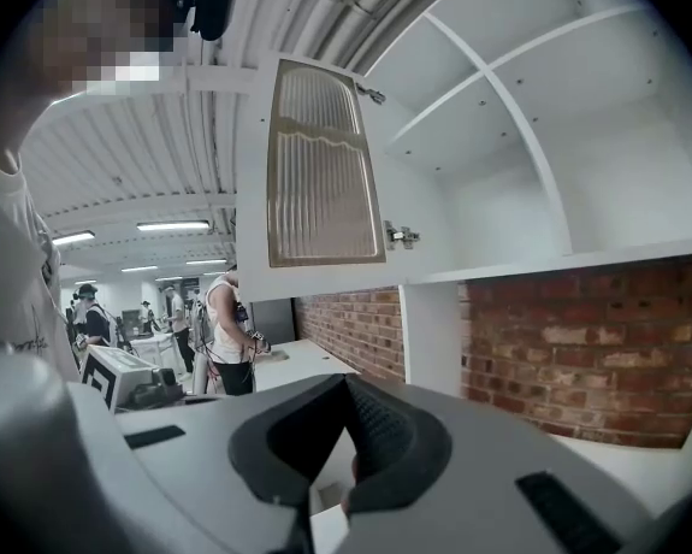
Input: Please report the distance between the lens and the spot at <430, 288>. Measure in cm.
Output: 42 centimetres
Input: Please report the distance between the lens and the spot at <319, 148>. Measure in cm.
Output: 31 centimetres
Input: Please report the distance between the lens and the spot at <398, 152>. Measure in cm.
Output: 39 centimetres
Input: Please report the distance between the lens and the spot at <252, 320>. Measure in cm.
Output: 204 centimetres
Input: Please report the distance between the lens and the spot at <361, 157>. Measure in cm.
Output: 35 centimetres
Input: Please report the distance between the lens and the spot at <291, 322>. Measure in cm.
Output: 226 centimetres
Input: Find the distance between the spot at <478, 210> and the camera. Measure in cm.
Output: 42 centimetres
